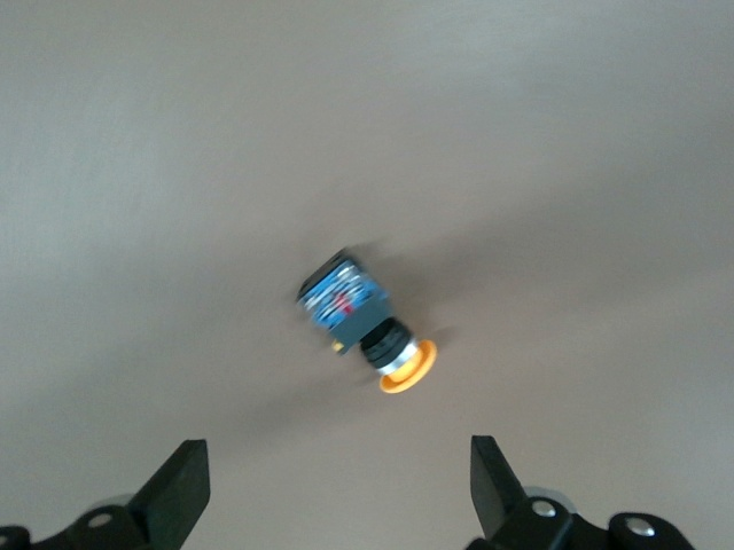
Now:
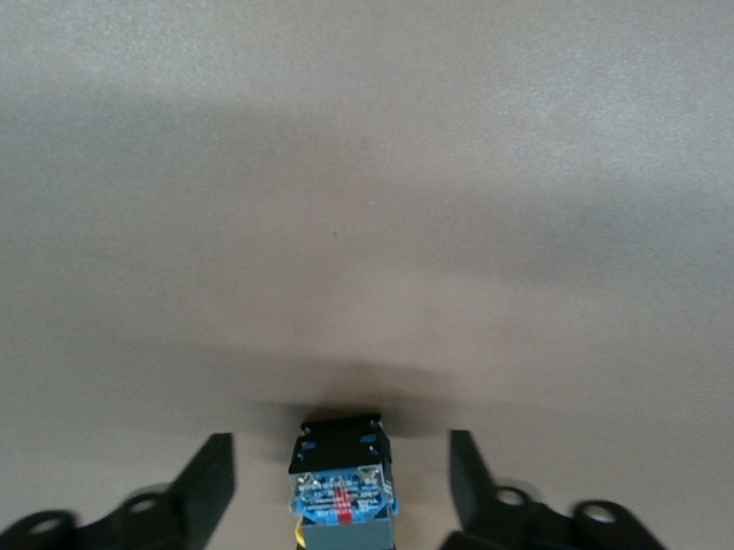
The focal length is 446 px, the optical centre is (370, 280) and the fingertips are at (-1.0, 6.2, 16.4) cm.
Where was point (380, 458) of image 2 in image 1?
[348, 259]
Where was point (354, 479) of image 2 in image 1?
[338, 279]
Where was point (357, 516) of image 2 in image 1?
[353, 304]
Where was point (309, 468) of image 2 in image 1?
[306, 291]
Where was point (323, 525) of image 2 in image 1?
[338, 323]
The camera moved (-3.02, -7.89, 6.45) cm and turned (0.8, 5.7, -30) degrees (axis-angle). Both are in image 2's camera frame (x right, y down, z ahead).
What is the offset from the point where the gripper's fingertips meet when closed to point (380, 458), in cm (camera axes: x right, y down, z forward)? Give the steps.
Same point in image 1: (348, 259)
Lens distortion: small
Without the rotation = (348, 259) rotated by (-0.8, -5.7, 30) degrees = (317, 245)
Shift in y = 245 - 458 = -213 px
Pixels from centre = 245 - 280 = -35 px
Depth = (focal length · move down - pixels from centre · move ahead) / shift = (446 · (-7.89) - (-35) · 6.45) / (-213) = (-3518.94 - (-225.75)) / (-213) = -3293.19 / (-213) = 15.5 cm
Right of the camera = (x - centre x) · depth / focal length = (380 - 370) · 15.5 / 446 = 0.3 cm
Down from the camera = (y - centre y) · depth / focal length = (458 - 280) · 15.5 / 446 = 6.2 cm
Offset = (right, down, depth) - fingertips = (0.3, 6.2, 15.5) - (-1.0, 6.2, 16.4) = (1.3, 0.0, -0.9) cm
If I closed now, would that point be between the fingertips? yes
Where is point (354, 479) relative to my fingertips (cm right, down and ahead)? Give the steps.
Same point in image 1: (338, 279)
Lens distortion: small
Without the rotation = (338, 279) rotated by (-0.8, -5.7, 30) degrees = (298, 257)
Shift in y = 257 - 479 = -222 px
Pixels from centre = 257 - 280 = -23 px
Depth = (focal length · move down - pixels from centre · move ahead) / shift = (446 · (-7.89) - (-23) · 6.45) / (-222) = (-3518.94 - (-148.35)) / (-222) = -3370.59 / (-222) = 15.2 cm
Right of the camera = (x - centre x) · depth / focal length = (354 - 370) · 15.2 / 446 = -0.5 cm
Down from the camera = (y - centre y) · depth / focal length = (479 - 280) · 15.2 / 446 = 6.8 cm
Offset = (right, down, depth) - fingertips = (-0.5, 6.8, 15.2) - (-1.0, 6.2, 16.4) = (0.5, 0.6, -1.2) cm
If I closed now, would that point be between the fingertips? yes
